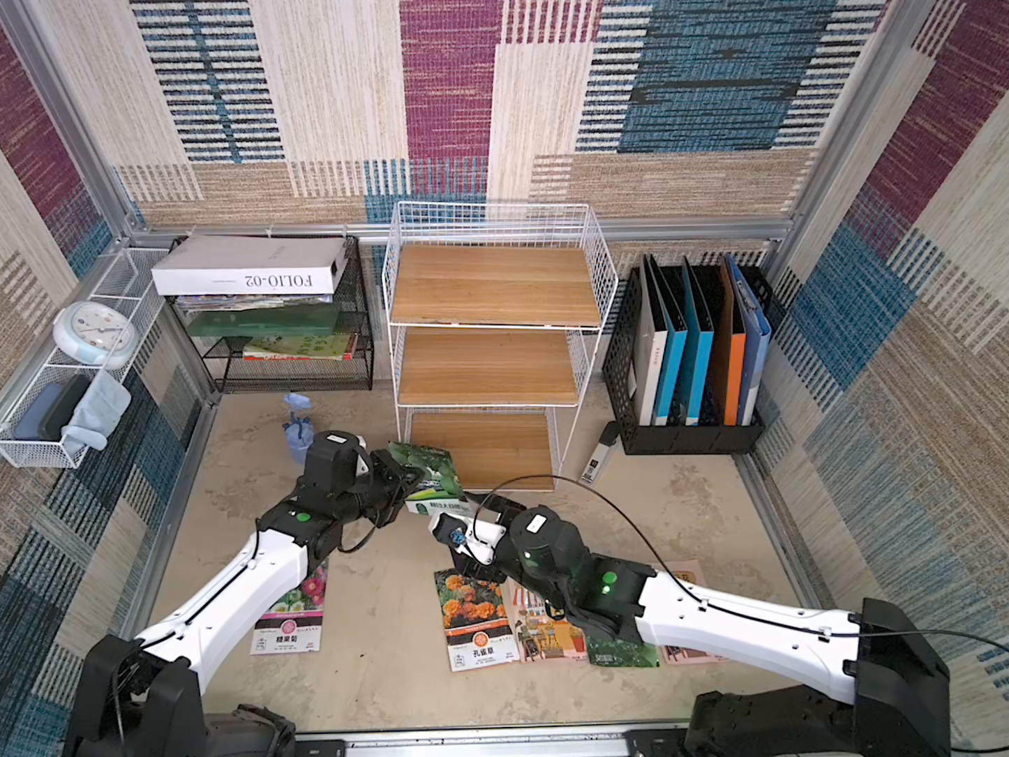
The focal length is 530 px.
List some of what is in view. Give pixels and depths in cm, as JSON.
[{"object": "black file organizer", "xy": [684, 346], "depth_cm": 89.9}, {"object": "white folio box", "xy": [183, 261], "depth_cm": 85.2}, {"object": "dark blue case", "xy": [44, 418], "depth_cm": 65.2}, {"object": "white file folder", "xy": [652, 335], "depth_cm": 88.2}, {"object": "green and red book", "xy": [341, 348], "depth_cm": 102.9}, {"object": "black mesh document tray", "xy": [234, 374], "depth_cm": 122.2}]
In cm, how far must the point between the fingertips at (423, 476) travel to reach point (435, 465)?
3.6
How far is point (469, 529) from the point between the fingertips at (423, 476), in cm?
21.9
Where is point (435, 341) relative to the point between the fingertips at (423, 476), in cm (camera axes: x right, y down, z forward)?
1.8, -23.5, 14.2
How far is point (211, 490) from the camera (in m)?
1.060
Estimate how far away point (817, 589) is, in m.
0.955
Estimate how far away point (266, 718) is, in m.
0.660
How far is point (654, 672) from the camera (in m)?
0.835
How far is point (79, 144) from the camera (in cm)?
81.3
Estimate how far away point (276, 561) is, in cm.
54.8
